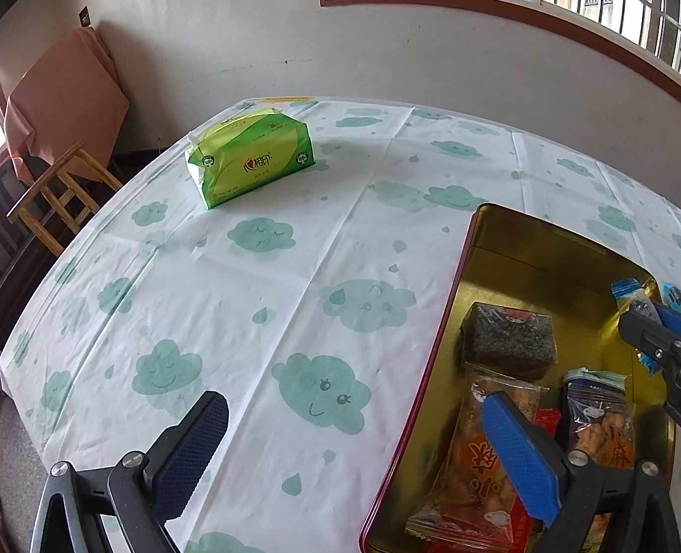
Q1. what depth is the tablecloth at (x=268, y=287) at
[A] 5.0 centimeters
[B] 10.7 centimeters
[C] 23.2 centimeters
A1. C

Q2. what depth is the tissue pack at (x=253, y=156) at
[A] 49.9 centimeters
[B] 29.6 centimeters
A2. B

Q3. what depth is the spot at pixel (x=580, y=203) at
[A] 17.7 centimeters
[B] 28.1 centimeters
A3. B

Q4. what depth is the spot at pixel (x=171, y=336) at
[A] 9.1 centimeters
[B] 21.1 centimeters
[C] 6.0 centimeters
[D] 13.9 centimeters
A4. B

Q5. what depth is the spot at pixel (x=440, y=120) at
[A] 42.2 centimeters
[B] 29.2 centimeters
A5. A

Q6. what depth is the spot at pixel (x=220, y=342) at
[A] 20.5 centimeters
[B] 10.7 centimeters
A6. A

